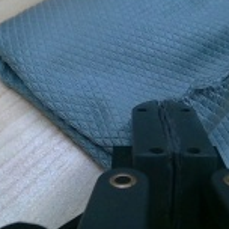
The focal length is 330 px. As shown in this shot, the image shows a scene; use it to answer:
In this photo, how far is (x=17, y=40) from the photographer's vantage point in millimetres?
122

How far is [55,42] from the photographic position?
11.9 cm

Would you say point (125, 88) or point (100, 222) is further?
point (125, 88)

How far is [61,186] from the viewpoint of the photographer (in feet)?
0.388

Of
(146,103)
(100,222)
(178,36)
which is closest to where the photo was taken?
(100,222)

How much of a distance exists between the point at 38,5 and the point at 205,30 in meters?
0.069

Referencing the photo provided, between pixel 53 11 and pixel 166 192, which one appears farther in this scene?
pixel 53 11

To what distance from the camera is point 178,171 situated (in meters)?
0.077

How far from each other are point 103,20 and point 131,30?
0.012m

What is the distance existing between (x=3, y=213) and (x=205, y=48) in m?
0.094

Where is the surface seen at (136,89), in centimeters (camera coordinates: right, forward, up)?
(0.8, 11.4, 0.9)

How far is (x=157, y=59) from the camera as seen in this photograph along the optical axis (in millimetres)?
120

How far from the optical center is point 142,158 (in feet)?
0.252

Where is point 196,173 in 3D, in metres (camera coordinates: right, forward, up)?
(0.019, 0.076, -0.014)

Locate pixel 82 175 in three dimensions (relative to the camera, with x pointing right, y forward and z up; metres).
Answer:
(-0.012, 0.120, -0.022)

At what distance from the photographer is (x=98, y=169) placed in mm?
109

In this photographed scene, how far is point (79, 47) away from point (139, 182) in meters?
0.065

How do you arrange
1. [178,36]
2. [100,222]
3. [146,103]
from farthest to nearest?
[178,36]
[146,103]
[100,222]

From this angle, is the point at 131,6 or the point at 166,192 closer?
the point at 166,192

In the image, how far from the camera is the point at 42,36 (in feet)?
0.399

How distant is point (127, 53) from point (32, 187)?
59mm

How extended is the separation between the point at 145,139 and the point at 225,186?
2.3 centimetres

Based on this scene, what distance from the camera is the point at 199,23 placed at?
0.430 ft
